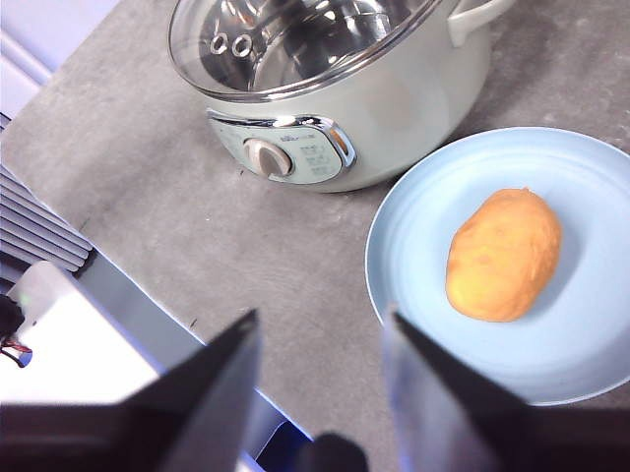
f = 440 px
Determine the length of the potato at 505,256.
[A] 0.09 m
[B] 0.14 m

[A] 0.09 m

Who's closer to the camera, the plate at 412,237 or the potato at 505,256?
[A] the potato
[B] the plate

[A] the potato

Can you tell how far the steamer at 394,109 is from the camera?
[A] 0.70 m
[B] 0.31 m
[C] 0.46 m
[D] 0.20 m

[B] 0.31 m

